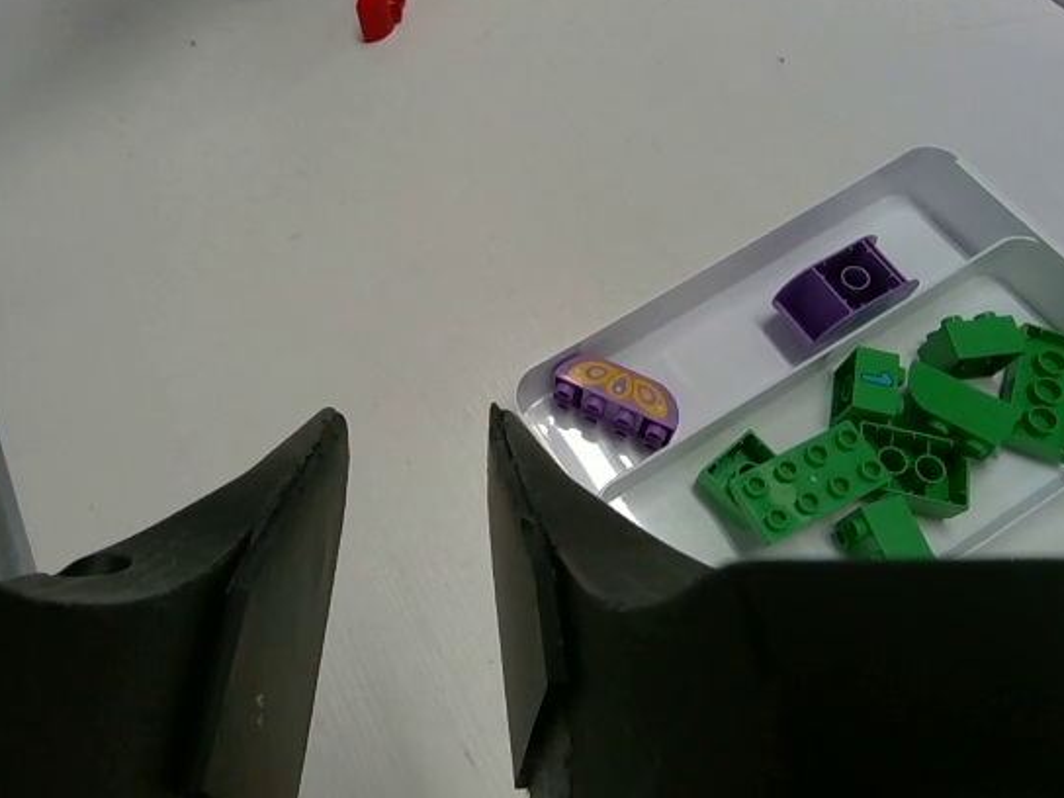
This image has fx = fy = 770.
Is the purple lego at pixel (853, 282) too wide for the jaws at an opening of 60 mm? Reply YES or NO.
NO

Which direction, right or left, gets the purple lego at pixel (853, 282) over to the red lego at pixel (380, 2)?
Left

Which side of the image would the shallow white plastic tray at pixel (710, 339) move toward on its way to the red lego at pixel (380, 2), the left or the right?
Left

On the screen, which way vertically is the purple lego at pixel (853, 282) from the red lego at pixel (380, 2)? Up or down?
Down

